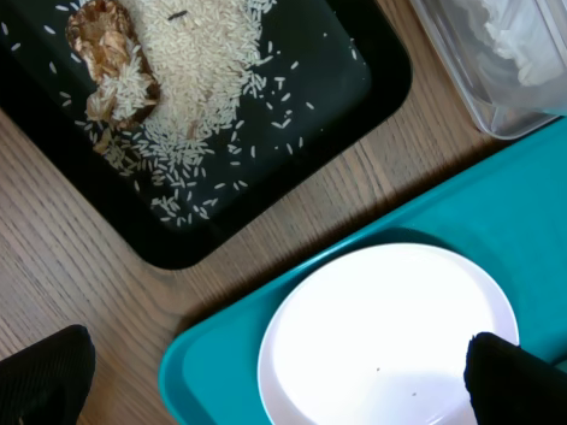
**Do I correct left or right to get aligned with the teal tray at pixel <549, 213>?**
Right

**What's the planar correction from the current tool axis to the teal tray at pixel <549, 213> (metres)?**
Right: 0.191 metres, down: 0.052 metres

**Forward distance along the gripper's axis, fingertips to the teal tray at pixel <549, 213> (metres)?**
0.177 metres

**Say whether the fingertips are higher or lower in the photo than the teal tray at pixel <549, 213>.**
Lower

